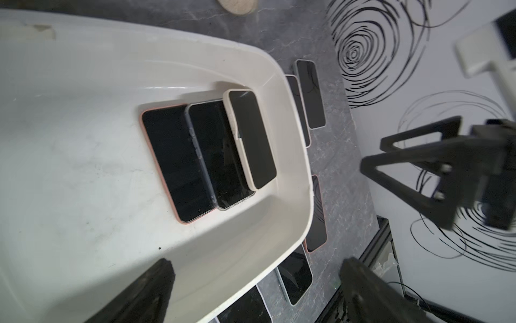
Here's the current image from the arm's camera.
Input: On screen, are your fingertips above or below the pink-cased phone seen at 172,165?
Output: below
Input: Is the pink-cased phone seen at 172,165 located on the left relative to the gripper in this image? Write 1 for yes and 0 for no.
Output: 1
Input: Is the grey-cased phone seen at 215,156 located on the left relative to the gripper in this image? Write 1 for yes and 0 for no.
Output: 1
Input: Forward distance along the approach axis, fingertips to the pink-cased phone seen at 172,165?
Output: 5.9 inches
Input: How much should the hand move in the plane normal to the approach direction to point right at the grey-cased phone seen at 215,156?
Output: left: 2.4 inches, down: 0.9 inches
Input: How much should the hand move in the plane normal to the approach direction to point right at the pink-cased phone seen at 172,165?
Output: left: 4.3 inches, down: 0.9 inches
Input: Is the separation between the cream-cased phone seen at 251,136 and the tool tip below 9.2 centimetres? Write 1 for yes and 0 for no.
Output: 0
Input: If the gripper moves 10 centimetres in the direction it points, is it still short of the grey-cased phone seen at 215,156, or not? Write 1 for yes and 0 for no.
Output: 1
